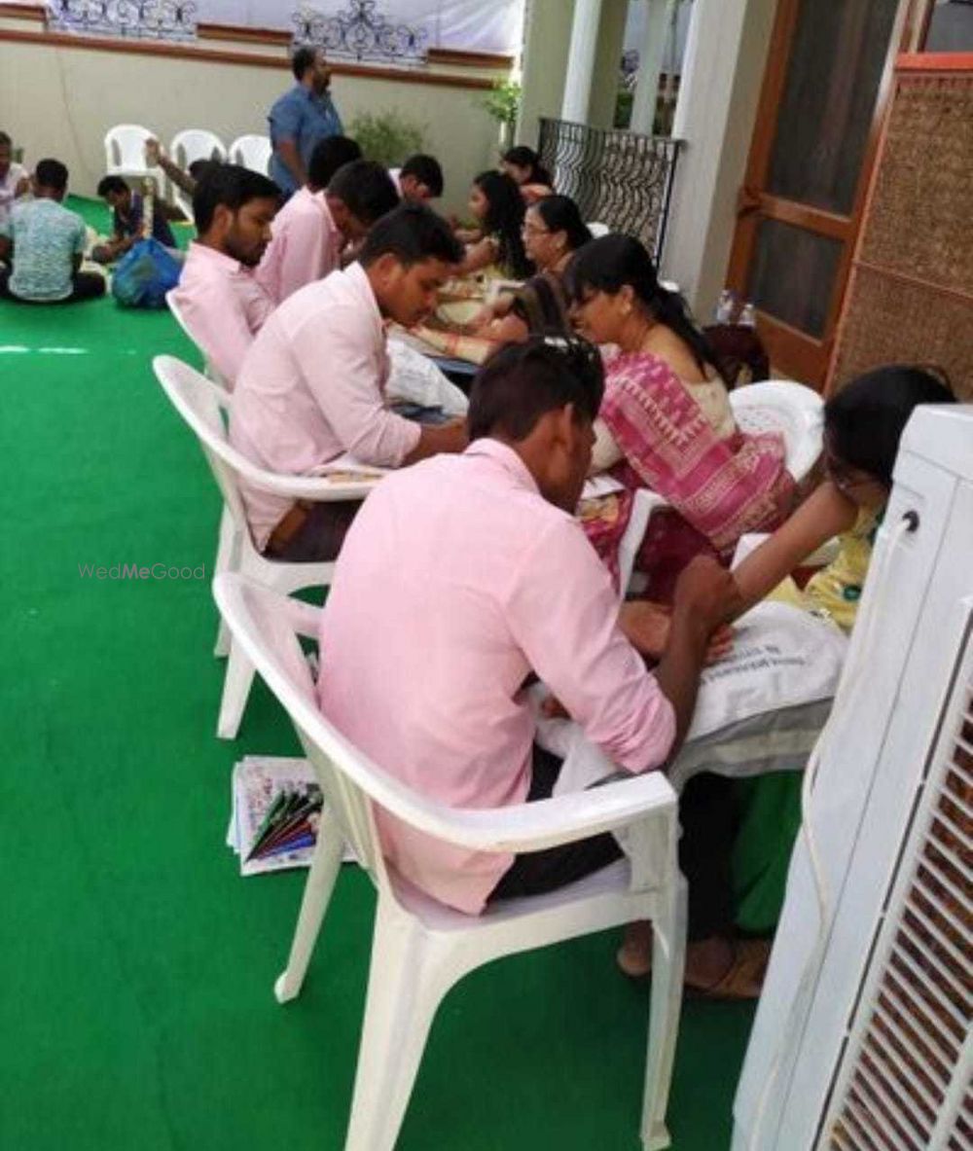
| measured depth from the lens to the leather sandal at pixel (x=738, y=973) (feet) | 9 |
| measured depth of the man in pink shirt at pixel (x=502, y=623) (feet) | 7 |
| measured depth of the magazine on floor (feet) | 10 |
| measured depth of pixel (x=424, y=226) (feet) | 11 |
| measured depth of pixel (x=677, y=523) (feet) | 10 |
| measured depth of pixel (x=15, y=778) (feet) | 10 |
